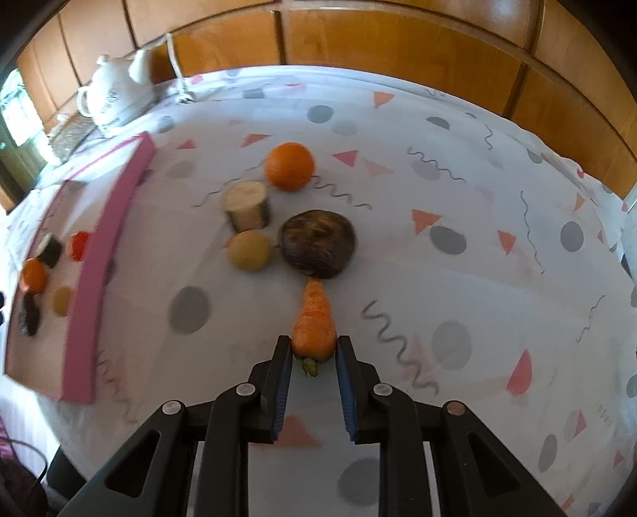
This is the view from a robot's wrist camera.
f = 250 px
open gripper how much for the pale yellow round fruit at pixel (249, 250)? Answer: About 3.0 cm.
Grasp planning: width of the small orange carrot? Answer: About 1.9 cm.
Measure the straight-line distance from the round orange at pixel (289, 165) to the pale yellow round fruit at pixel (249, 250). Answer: About 7.2 cm.
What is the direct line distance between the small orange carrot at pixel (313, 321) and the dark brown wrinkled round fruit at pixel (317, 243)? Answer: About 4.6 cm.
